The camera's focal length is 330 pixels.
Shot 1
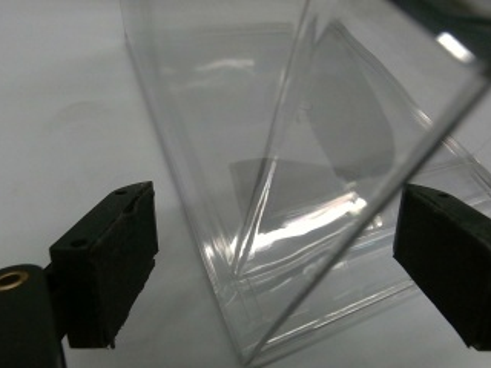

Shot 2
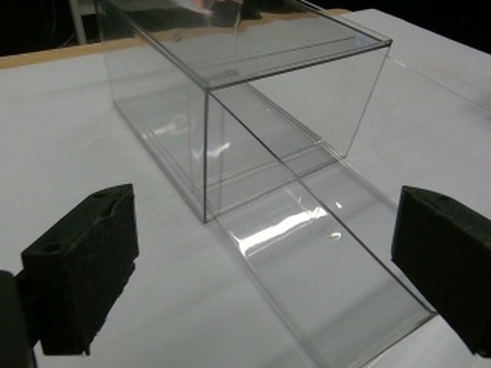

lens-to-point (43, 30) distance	141 centimeters
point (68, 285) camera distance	6 centimeters
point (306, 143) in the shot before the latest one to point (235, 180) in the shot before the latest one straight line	5 centimeters
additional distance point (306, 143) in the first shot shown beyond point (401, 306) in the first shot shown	4 centimeters
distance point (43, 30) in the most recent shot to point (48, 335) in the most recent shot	173 centimeters
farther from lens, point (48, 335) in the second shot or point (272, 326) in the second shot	point (272, 326) in the second shot
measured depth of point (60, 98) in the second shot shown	34 centimeters
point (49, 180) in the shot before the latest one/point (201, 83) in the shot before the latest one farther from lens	point (201, 83) in the shot before the latest one
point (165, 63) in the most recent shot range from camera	20 centimeters
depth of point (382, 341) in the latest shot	20 centimeters
